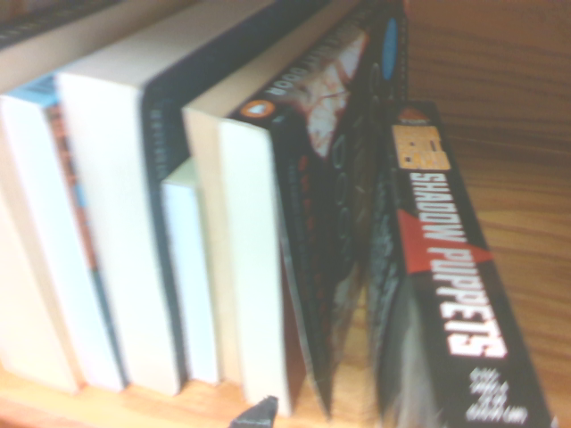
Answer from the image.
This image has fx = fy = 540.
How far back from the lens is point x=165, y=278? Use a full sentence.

Point x=165, y=278 is at a depth of 19.2 cm.

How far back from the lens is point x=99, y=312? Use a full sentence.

Point x=99, y=312 is at a depth of 20.1 cm.

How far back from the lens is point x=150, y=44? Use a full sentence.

Point x=150, y=44 is at a depth of 18.5 cm.

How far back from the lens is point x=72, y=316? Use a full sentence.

Point x=72, y=316 is at a depth of 20.6 cm.

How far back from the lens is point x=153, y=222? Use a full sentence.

Point x=153, y=222 is at a depth of 17.7 cm.

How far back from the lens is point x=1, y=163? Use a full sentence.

Point x=1, y=163 is at a depth of 16.9 cm.

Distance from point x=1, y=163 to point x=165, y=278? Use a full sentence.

Going straight from point x=165, y=278 to point x=1, y=163 covers 6.4 cm.

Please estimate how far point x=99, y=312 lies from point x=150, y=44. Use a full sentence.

A straight line from point x=99, y=312 to point x=150, y=44 would be 9.8 cm long.

